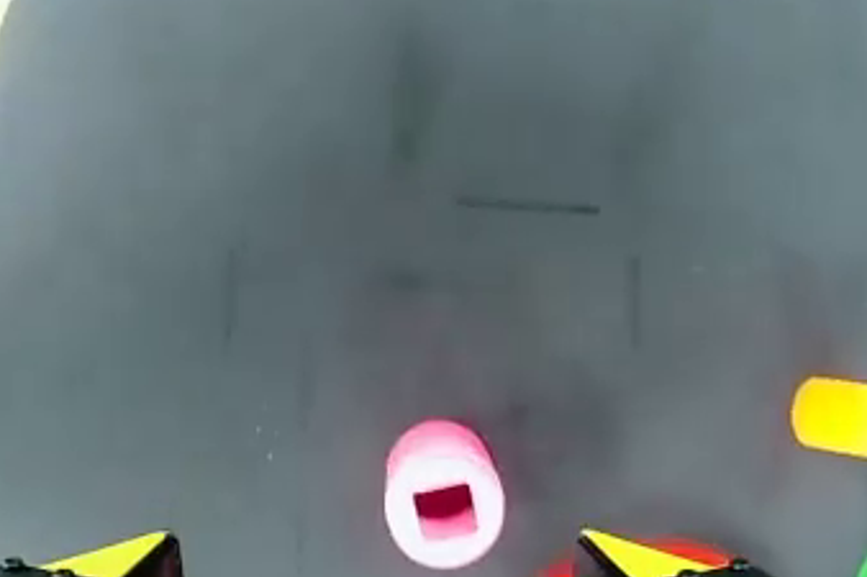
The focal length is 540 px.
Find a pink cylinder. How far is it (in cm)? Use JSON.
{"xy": [445, 496], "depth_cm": 15.5}
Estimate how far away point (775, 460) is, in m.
0.192
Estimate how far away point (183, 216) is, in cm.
20.8
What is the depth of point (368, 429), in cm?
20.4
